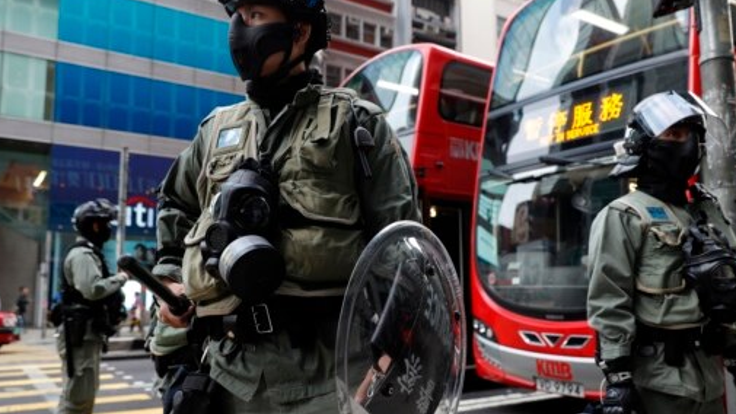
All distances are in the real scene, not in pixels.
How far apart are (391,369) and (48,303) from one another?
81.1ft

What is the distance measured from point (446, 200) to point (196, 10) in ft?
75.4

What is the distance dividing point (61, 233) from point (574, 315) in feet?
75.7

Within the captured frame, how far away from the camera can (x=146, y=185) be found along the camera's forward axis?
26.2 meters

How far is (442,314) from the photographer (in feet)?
6.23

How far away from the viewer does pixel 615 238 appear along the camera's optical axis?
260 cm

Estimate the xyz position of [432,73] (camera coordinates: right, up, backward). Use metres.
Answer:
(0.83, 1.71, -8.26)

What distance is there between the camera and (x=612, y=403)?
2355 millimetres

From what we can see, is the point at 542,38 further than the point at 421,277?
Yes

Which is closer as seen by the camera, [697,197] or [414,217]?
[414,217]

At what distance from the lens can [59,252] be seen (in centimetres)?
2441

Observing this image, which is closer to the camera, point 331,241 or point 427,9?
point 331,241

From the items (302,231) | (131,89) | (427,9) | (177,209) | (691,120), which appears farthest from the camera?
(427,9)

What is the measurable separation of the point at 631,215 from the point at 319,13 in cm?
152

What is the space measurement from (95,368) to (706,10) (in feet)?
15.3

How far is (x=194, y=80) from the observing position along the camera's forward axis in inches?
1076

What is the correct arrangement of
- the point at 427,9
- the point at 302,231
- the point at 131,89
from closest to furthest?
the point at 302,231 → the point at 131,89 → the point at 427,9

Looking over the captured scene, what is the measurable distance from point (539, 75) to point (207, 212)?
17.9 feet

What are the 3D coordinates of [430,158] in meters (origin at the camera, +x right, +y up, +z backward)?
(0.78, 0.60, -7.98)

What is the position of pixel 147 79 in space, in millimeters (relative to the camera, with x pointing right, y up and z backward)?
(-8780, 5107, -26430)

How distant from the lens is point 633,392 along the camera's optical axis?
238 centimetres

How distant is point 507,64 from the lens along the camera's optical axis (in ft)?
23.4

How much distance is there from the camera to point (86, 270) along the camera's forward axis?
4927 millimetres
